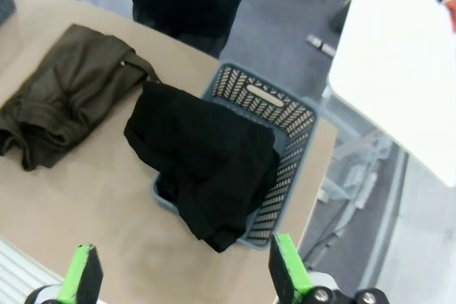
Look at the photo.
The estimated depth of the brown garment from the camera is 56.6 centimeters.
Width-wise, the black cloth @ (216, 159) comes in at 17.4 centimeters.
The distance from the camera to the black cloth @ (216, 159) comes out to 43.8 centimeters.
